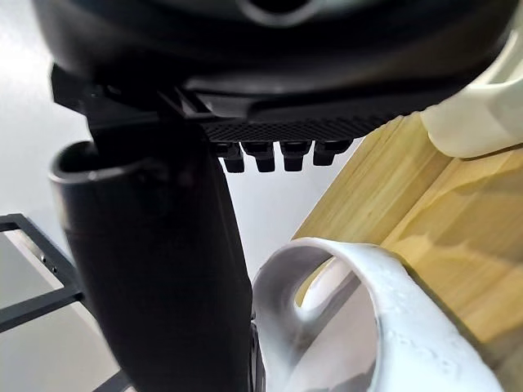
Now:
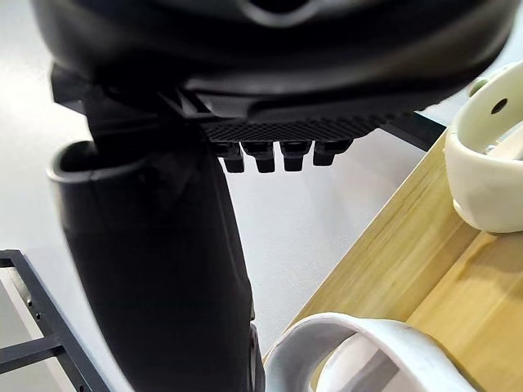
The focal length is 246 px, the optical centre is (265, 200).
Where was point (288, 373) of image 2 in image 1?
[261, 291]
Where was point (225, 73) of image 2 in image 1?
on the gripper
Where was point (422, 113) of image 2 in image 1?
hidden
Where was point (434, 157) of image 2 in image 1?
hidden
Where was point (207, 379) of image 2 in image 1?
on the gripper
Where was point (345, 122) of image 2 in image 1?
on the gripper
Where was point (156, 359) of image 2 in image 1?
on the gripper
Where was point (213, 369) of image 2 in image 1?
on the gripper
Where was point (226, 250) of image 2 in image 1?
on the gripper
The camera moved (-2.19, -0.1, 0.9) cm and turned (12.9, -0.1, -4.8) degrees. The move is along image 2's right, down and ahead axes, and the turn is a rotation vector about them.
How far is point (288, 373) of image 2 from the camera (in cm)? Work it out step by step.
Match in image 1: (261, 291)
Lens distortion: small
With the camera's turn undone = (261, 291) rotated by (-12.9, 0.1, 4.8) degrees = (250, 360)
Parallax in x = 250 - 288 = -38 px
Pixels from centre = 250 - 265 = -15 px
Depth = (focal length · move right - pixels from centre · move ahead) / parallax = (246 · (-2.19) - (-15) · 0.9) / (-38) = (-538.74 - (-13.5)) / (-38) = -525.24 / (-38) = 13.8 cm
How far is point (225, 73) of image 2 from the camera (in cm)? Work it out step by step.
Match in image 1: it moves with the camera, so can't triangulate
Estimated depth ≈ 5.2 cm
